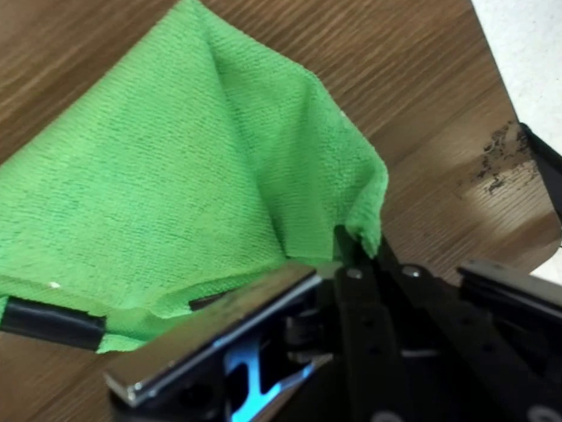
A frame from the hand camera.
Input: I want a half-size crop that excludes the black strip located at [52, 323]. Which half do I discard, right or left?
A. left
B. right
Output: A
Input: If the camera pans steadily, which direction, left or right, keeps the black strip located at [52, 323] in view the longest?
A. left
B. right
Output: A
